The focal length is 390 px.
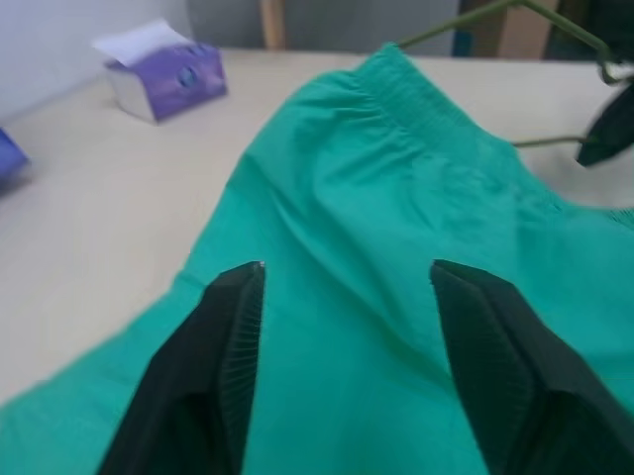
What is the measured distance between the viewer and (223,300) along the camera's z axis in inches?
3.03

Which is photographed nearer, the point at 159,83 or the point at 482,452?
the point at 482,452

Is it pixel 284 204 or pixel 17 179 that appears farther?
pixel 17 179

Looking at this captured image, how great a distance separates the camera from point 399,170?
0.671 feet

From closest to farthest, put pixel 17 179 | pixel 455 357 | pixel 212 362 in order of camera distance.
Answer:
pixel 212 362 → pixel 455 357 → pixel 17 179

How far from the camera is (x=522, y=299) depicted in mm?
74

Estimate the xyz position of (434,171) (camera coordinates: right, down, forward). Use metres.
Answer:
(0.060, -0.035, 0.204)

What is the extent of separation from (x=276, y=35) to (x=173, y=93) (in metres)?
0.32

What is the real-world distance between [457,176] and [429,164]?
0.051ft

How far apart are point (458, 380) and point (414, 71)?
17.5cm

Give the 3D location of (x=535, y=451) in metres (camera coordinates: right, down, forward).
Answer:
(0.035, 0.035, 0.063)

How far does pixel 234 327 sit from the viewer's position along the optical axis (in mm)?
70

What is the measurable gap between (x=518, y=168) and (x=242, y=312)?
176 millimetres

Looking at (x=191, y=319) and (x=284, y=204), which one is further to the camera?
(x=284, y=204)

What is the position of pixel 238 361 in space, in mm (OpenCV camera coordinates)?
(-14, 22, 69)

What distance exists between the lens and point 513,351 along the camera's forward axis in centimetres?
6.4

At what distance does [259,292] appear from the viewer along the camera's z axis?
8.9cm

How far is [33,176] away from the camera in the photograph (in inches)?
16.00

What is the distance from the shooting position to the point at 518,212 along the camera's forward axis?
19.0cm

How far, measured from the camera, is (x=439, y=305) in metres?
0.10

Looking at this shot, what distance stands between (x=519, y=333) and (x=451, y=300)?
0.078ft

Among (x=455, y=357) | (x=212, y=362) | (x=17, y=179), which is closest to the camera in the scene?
(x=212, y=362)
